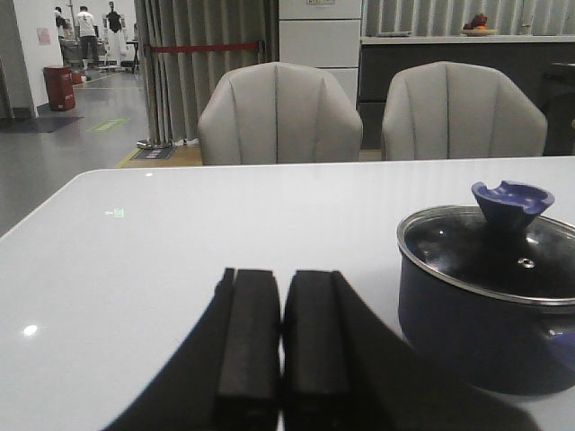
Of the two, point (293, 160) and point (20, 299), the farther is point (293, 160).
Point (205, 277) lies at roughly fifty centimetres from the camera.
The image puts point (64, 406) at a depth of thirty-three centimetres.
